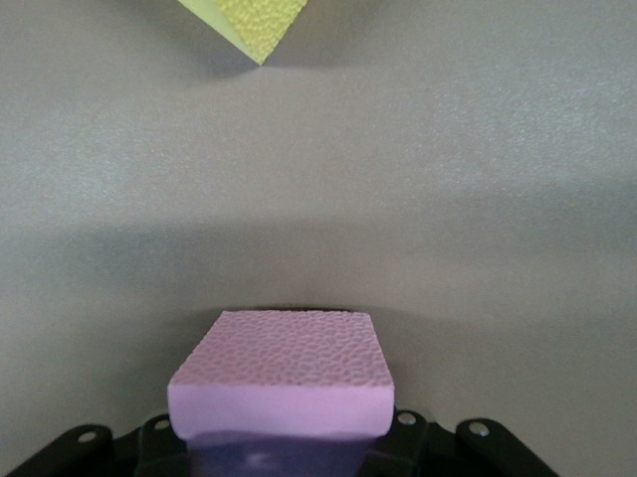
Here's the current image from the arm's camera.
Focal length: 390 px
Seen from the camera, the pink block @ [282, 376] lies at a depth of 4.1 inches.
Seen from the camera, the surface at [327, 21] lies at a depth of 6.2 inches.
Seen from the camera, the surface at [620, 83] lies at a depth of 6.0 inches.
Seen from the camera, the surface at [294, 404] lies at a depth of 4.0 inches.
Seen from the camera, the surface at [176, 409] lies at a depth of 4.0 inches.
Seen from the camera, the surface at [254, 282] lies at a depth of 6.8 inches.
